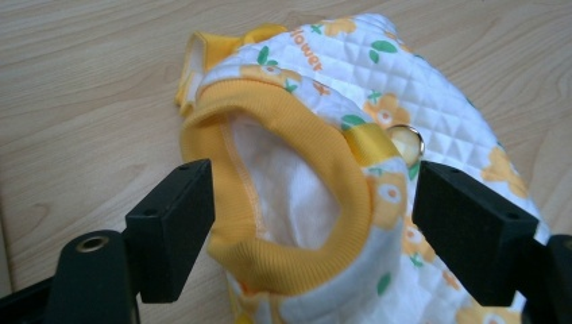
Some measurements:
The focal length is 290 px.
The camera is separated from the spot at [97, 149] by 17.0 cm.
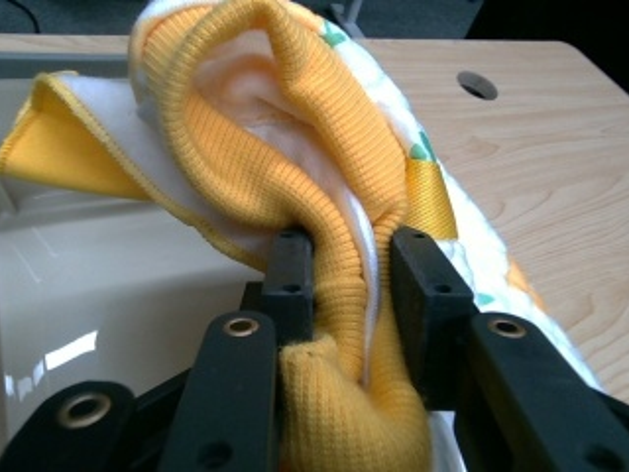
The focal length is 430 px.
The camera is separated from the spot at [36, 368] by 19.6 cm.
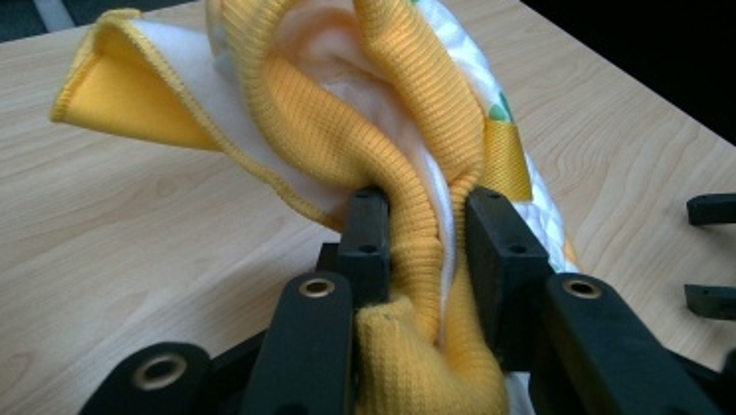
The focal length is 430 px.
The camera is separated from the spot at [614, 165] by 33.5 cm.
